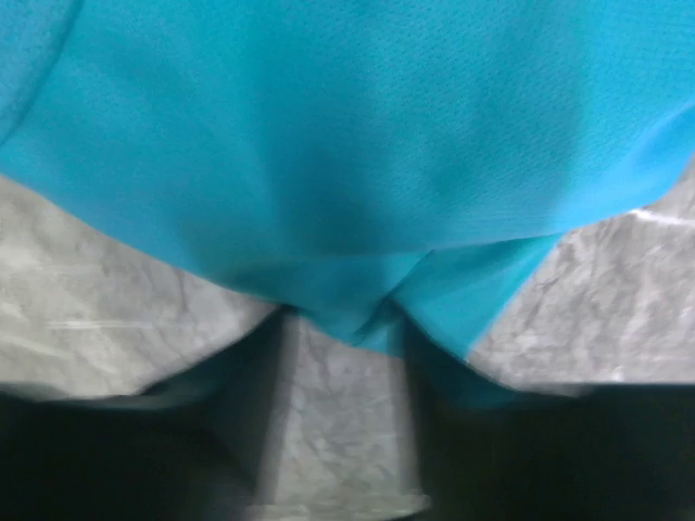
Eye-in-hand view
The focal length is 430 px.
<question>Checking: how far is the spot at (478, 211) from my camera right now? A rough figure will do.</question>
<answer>11 centimeters.</answer>
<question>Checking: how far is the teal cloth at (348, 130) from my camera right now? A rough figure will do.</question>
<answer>10 centimeters.</answer>
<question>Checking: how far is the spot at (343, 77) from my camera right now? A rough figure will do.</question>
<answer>9 centimeters.</answer>
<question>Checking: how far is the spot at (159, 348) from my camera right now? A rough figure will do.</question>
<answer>15 centimeters.</answer>
